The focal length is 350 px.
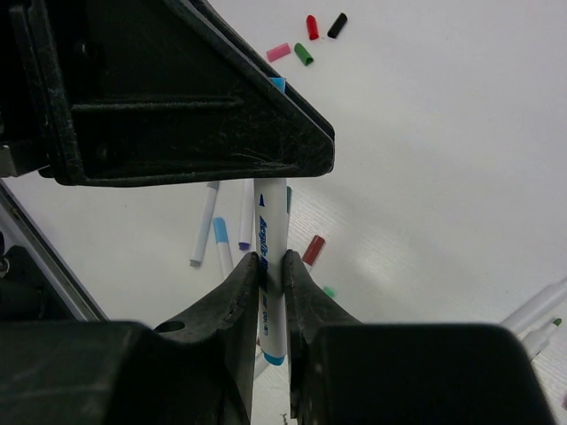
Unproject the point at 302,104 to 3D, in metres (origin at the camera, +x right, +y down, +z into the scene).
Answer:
(0.006, -0.036, 0.116)

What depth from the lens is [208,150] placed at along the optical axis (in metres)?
0.12

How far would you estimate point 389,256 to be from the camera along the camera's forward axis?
33.4cm

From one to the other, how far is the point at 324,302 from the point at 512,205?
302 mm

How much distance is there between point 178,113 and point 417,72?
0.35 m

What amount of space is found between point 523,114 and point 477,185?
0.09m

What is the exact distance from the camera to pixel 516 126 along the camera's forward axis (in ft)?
1.10

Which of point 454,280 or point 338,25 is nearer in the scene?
point 454,280

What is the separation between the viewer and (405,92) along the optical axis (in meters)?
0.38

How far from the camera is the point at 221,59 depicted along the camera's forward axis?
0.11 m

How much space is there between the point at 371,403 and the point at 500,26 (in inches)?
18.37

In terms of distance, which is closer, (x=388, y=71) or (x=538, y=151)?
(x=538, y=151)

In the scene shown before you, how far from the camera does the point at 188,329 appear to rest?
7.1 cm

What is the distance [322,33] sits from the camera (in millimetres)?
440

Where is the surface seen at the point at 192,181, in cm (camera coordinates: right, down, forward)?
(-3.1, -1.1, 11.6)

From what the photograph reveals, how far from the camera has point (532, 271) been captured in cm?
29.6

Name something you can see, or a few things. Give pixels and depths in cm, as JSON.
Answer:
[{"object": "white-barrelled pen", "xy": [270, 217], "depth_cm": 13.4}]

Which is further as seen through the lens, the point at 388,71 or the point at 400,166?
the point at 388,71
